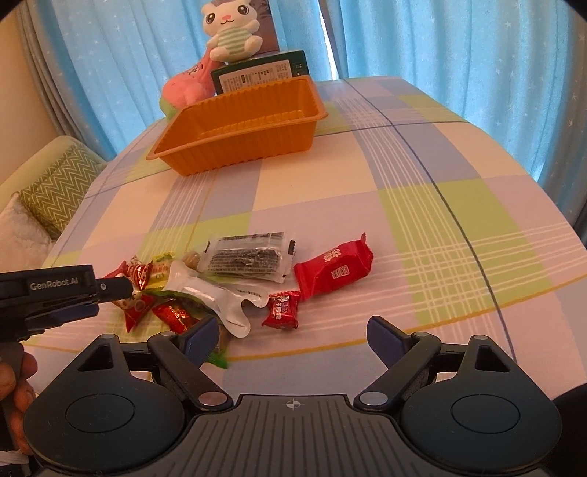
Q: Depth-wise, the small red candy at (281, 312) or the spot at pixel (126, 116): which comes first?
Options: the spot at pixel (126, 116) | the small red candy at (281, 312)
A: the small red candy at (281, 312)
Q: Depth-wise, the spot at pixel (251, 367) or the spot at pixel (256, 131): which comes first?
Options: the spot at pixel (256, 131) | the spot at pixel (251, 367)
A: the spot at pixel (251, 367)
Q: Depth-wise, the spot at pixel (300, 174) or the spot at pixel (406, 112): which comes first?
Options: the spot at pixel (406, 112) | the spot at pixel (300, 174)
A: the spot at pixel (300, 174)
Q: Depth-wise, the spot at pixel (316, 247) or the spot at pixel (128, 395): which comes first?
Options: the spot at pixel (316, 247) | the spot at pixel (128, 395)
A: the spot at pixel (128, 395)
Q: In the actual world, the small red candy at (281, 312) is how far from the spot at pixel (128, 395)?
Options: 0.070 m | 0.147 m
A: 0.147 m
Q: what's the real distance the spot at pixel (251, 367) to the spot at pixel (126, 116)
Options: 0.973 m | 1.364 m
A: 1.364 m
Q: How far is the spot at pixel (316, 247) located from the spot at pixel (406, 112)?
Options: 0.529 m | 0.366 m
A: 0.366 m
